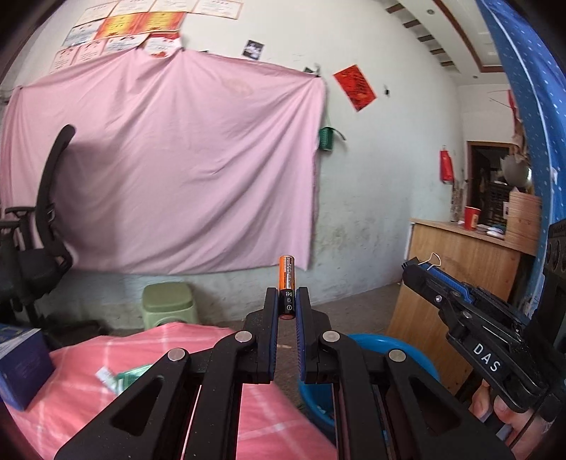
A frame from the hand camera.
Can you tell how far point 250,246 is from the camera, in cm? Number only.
105.9
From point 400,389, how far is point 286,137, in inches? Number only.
43.3
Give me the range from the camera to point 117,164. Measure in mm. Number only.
682
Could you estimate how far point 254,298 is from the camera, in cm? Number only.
117.0
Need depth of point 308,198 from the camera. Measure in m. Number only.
1.076
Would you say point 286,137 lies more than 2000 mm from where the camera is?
Nope.
